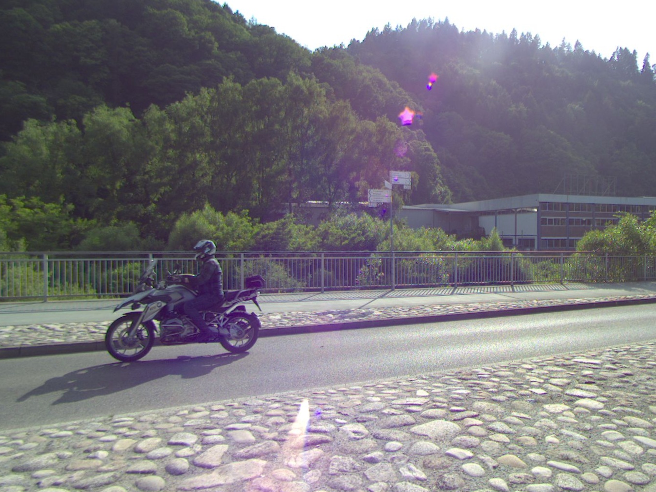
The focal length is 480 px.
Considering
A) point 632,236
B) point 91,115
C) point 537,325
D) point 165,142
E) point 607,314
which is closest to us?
point 537,325

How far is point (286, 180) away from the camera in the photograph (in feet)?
242

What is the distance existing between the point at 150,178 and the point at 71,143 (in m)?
10.7

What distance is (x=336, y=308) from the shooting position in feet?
37.7

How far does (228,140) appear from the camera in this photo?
227 ft

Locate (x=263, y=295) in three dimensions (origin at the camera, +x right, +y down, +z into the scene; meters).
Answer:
(-0.98, 0.74, 7.55)

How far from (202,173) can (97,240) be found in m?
36.2

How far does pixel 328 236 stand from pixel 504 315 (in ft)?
109

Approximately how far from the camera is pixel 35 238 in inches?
1614

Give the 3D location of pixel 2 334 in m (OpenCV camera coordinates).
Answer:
(-5.37, 1.41, 8.47)

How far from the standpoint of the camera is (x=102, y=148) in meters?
67.4

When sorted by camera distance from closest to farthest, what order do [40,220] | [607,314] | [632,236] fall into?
[607,314] < [632,236] < [40,220]

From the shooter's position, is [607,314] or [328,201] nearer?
[607,314]

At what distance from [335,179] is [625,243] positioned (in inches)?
2350

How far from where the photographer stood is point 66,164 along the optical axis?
223 feet

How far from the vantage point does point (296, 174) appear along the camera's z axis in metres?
73.7

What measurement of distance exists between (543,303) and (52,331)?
11.0 meters

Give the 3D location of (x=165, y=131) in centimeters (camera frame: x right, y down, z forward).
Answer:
(-2395, -1631, 7345)

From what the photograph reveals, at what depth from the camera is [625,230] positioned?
1932cm

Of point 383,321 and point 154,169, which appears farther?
point 154,169

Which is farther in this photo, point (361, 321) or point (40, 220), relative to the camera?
point (40, 220)

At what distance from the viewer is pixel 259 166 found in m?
72.8

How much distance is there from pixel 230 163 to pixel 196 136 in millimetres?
8767
